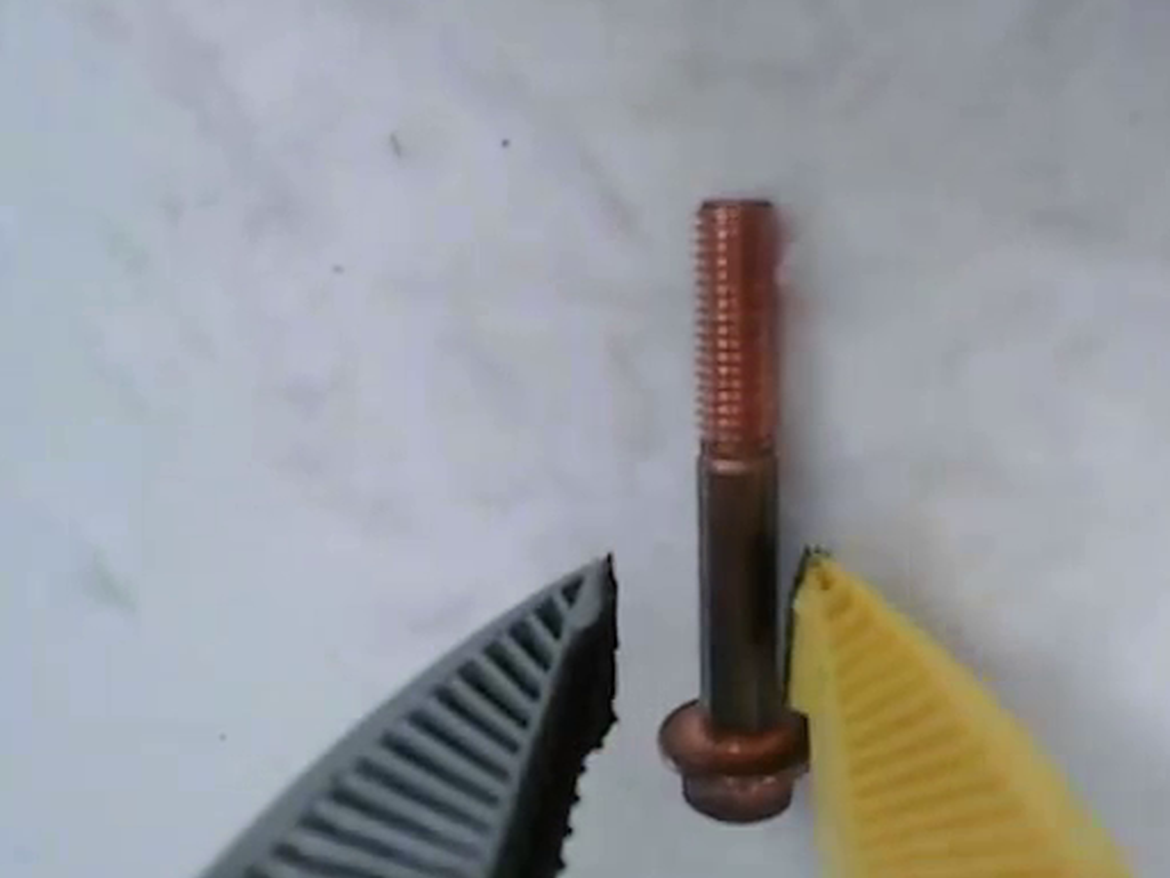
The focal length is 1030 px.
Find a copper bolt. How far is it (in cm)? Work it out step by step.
Location: (736, 497)
Edges: (733, 200), (733, 819)
Size in the image = 819 - 200 = 619 px
True size ≈ 7.5 cm
Distance = focal length · true size / size in the image = 1030 · 7.5 / 619 = 12.5 cm
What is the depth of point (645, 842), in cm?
15.9
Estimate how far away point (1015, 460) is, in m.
0.115
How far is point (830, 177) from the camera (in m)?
0.115
